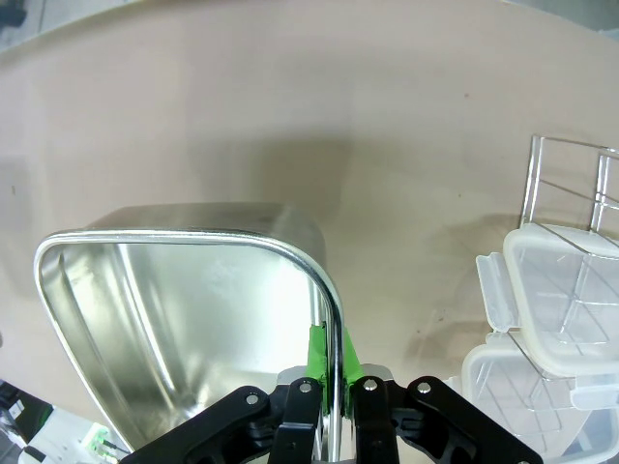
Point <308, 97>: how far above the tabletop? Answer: 0.000 m.
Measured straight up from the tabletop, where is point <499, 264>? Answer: 0.072 m.
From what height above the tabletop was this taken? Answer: 0.294 m.
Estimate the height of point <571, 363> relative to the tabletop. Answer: 0.148 m.
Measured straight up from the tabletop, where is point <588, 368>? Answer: 0.152 m.
